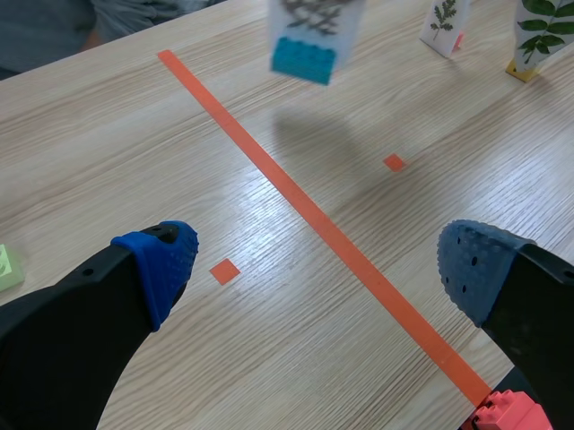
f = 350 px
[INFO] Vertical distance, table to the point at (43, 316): 9.2 in
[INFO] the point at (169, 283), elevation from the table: 7.9 in
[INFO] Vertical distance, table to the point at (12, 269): 0.7 in
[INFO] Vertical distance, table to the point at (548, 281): 8.9 in
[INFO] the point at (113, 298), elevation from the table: 8.6 in
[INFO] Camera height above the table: 11.7 in
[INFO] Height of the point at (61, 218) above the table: 0.0 in
